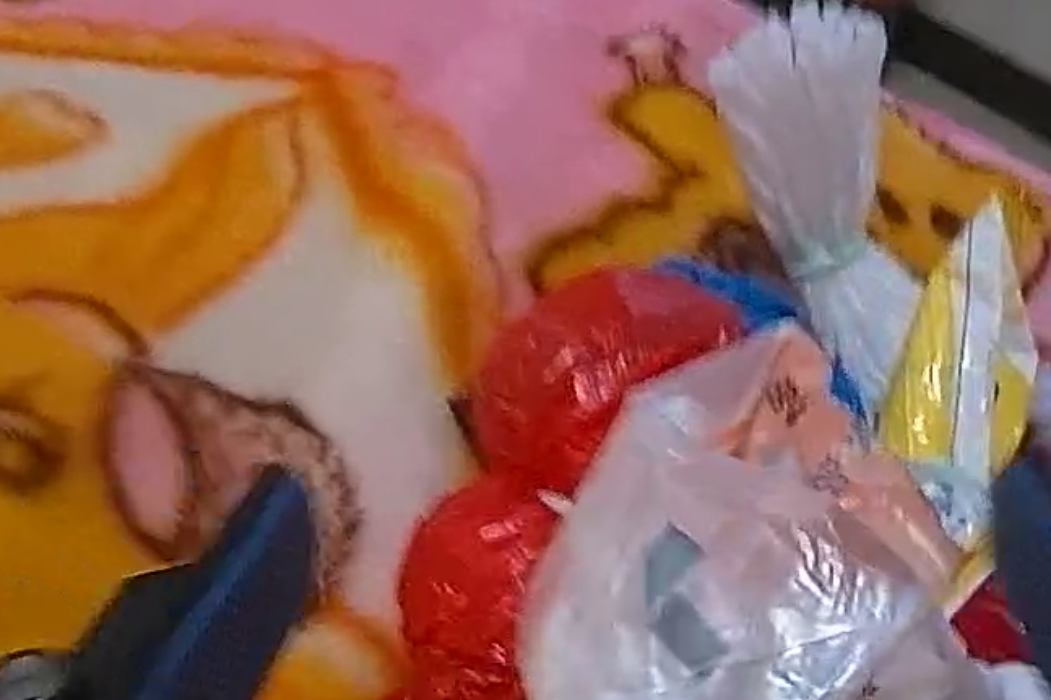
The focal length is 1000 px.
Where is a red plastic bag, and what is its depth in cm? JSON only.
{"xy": [556, 375], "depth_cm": 18.9}
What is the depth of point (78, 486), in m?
0.18
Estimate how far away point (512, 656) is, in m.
0.15
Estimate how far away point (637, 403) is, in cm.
13.5
